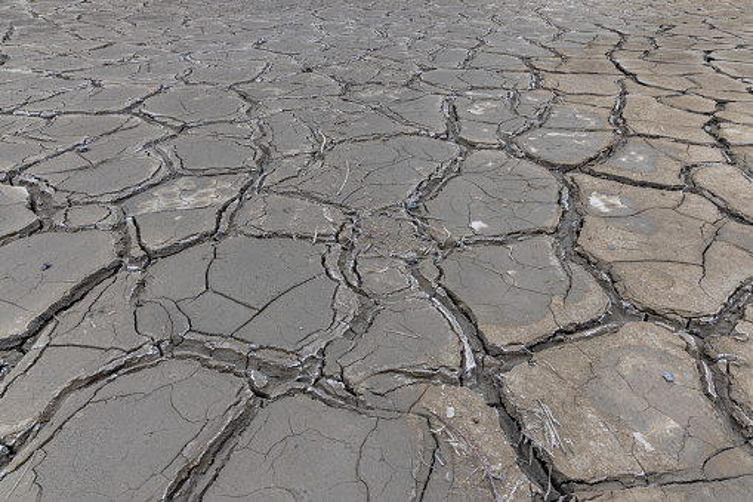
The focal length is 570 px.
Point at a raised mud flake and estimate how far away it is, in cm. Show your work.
Pixel: (619, 406)
Endpoints: (503, 391), (719, 421)
Size in the image = √((719 - 503)² + (421 - 391)²) = 218 px
Physical size ≈ 42.0 cm
Depth = focal length × physical size / size in the image = 570 × 42.0 / 218 = 109.8 cm
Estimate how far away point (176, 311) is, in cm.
132.1
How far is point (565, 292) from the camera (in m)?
1.39
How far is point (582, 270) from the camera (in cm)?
147.2
